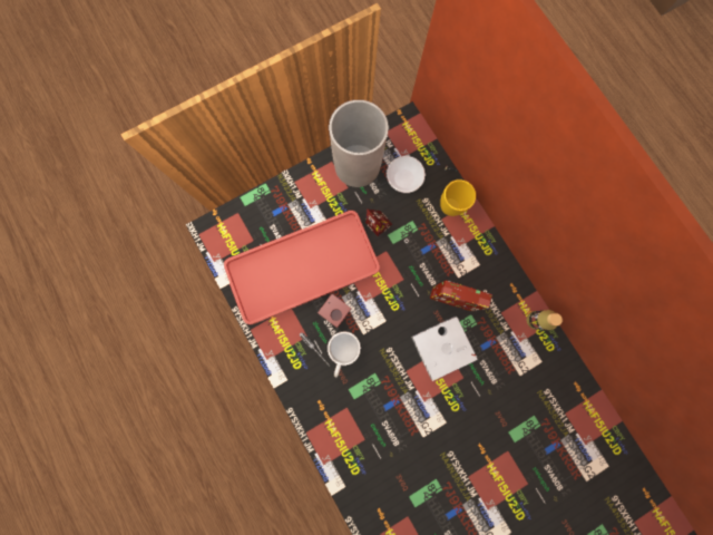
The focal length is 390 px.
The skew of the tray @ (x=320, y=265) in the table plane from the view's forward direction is 63°.
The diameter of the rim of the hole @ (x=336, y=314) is 3.1 centimetres.
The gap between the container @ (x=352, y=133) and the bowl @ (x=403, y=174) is 2.1 centimetres.
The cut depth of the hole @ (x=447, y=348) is 1.2 centimetres.
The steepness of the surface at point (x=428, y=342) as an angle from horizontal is 0°.
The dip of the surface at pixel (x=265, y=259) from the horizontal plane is 0°.
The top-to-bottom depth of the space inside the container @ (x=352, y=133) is 21.5 centimetres.
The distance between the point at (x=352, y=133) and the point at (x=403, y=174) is 18.7 centimetres.
